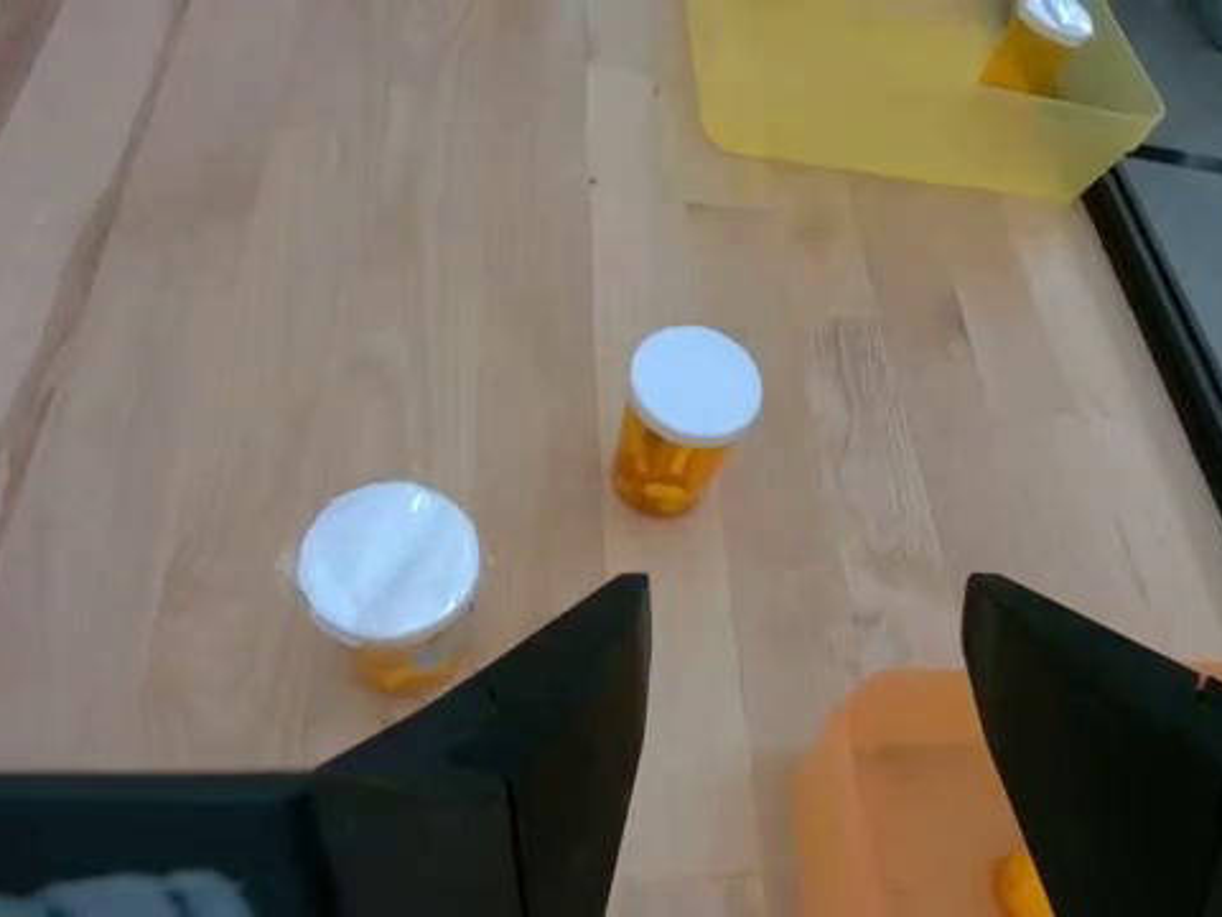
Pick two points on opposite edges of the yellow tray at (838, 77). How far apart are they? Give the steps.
Actual size ≈ 25.2 cm
Edge pixels: (701, 100), (1159, 100)
Size in the image = 1159 − 701 = 458 px
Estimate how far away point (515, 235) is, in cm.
36.8
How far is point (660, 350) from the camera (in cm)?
27.4
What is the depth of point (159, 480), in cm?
27.4
